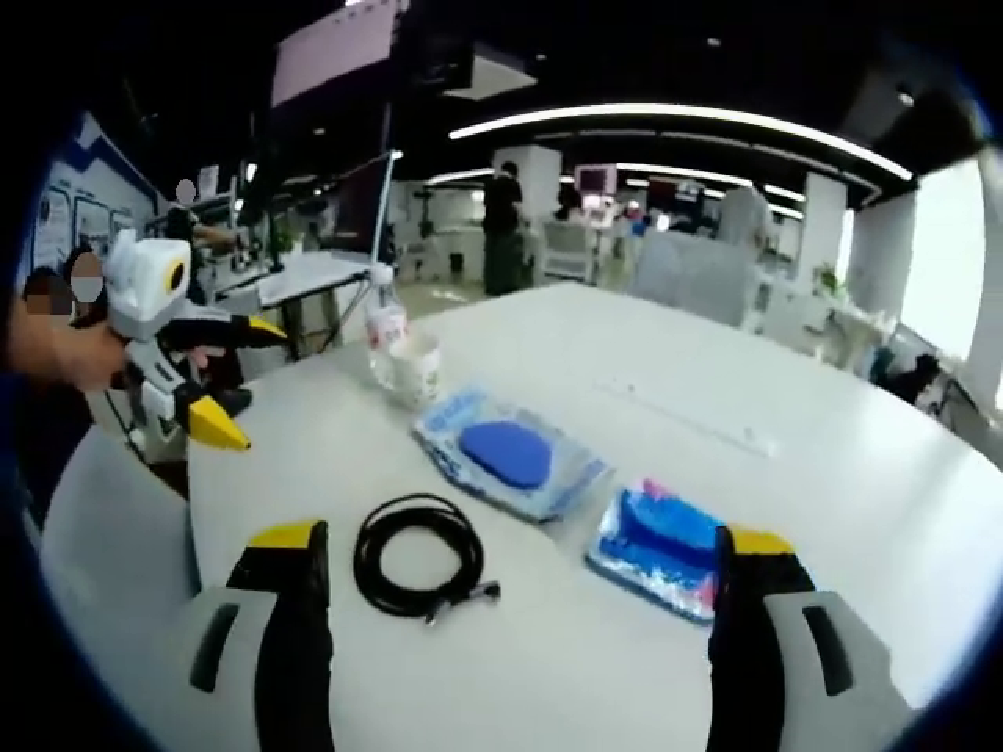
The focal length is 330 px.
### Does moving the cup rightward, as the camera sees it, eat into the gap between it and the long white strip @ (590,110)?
yes

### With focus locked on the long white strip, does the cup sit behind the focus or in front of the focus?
in front of the focus

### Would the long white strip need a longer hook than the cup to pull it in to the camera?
yes

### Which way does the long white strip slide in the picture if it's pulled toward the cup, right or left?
left

